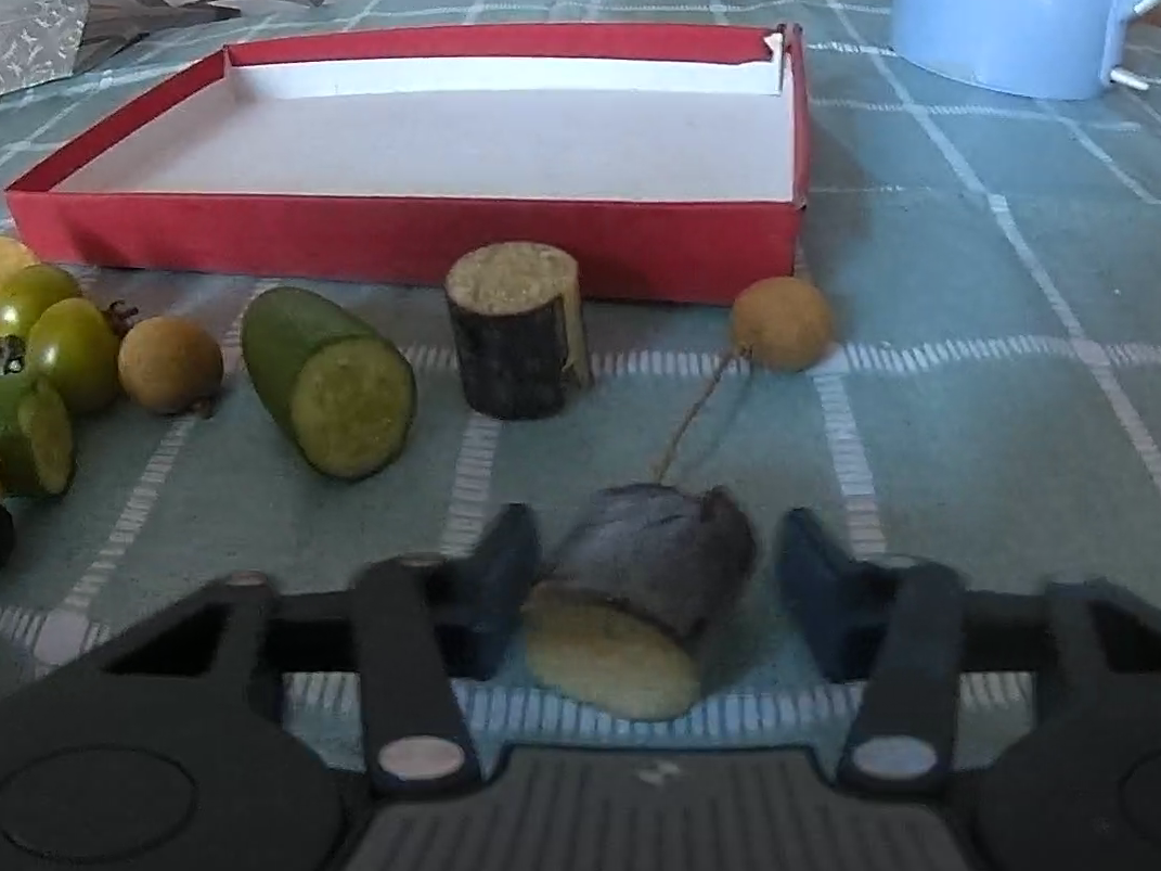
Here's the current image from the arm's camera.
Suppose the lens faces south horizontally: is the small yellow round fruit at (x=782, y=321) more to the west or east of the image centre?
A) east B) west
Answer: B
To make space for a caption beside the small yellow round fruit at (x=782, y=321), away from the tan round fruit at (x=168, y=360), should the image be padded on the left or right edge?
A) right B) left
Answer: A
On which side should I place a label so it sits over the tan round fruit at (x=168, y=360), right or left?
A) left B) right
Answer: A
